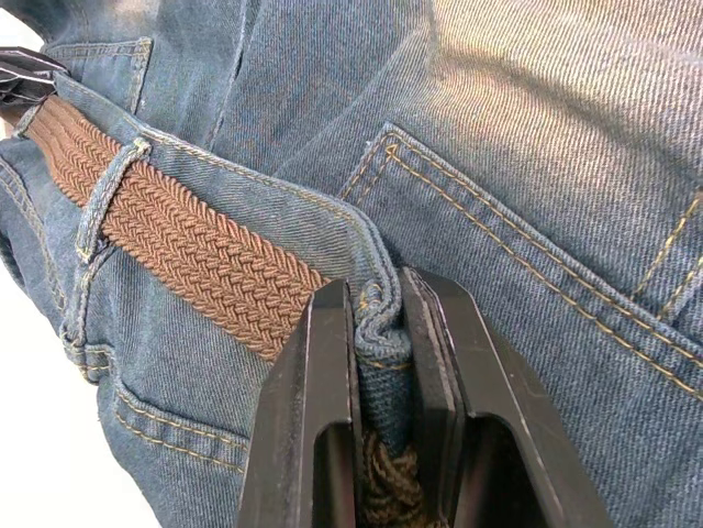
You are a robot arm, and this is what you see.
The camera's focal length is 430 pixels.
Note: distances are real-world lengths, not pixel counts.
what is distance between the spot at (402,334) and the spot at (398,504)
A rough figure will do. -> They're about 3 cm apart.
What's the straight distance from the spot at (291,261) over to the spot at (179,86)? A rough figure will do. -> Roughly 12 cm in a straight line.
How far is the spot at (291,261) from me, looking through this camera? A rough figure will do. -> Around 11 cm.
